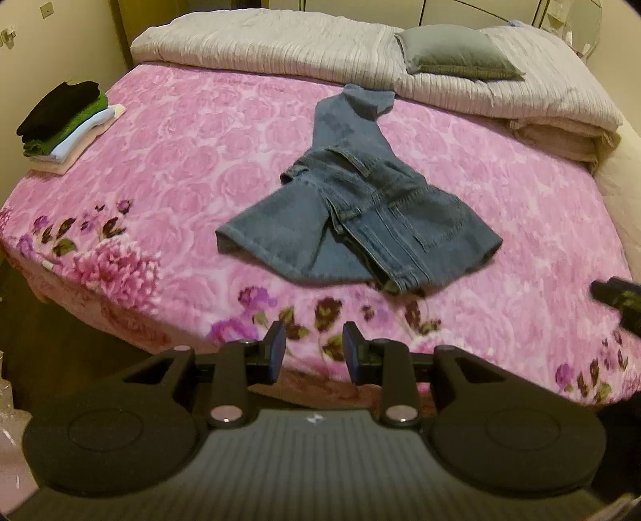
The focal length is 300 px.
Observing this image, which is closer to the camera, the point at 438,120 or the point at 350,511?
the point at 350,511

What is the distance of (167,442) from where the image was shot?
1.90 inches

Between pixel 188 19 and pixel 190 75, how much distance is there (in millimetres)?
524

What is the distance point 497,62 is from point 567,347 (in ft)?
2.907

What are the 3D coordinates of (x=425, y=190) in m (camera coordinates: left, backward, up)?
(-0.210, -0.548, 0.129)

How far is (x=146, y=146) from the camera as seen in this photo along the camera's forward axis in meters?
0.692

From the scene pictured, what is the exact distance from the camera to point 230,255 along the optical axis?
0.532 m

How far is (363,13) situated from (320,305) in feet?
7.208

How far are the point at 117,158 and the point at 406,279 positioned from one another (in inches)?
30.34

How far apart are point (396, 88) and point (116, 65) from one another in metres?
2.013

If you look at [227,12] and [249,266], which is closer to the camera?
[249,266]

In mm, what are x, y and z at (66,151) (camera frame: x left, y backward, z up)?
(694, -589, 294)

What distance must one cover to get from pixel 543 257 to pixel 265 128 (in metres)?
0.788

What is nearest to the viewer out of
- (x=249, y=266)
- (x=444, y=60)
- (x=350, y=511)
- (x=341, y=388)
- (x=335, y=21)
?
(x=350, y=511)

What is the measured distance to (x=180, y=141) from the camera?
0.705 metres

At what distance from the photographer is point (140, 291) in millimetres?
480

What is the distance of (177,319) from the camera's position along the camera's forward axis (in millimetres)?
467

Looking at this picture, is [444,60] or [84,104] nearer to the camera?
[84,104]

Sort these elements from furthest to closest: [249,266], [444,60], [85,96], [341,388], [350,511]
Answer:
[444,60] → [85,96] → [249,266] → [341,388] → [350,511]

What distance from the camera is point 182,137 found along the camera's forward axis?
2.352 ft

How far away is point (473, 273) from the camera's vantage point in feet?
1.788

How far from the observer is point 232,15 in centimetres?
104.5

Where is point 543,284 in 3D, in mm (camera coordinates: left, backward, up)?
(-520, -549, -62)
